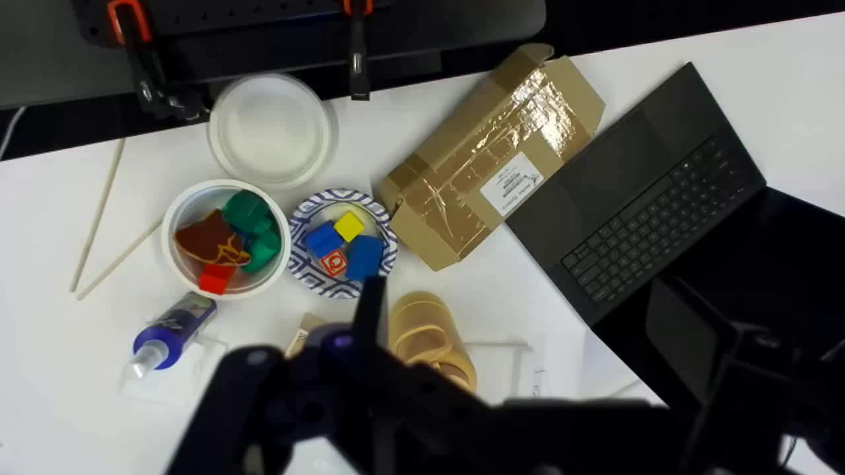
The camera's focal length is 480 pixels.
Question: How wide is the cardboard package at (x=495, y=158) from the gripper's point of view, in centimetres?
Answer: 15.6 centimetres.

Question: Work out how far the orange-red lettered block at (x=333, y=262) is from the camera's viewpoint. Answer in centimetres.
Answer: 65.8 centimetres.

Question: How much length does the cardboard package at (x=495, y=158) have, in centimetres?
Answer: 31.5 centimetres.

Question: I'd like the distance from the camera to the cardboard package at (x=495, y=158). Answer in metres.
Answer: 0.627 metres.

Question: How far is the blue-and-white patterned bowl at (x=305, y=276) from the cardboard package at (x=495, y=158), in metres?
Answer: 0.299 metres.

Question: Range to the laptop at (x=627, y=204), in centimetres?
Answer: 71.7 centimetres.

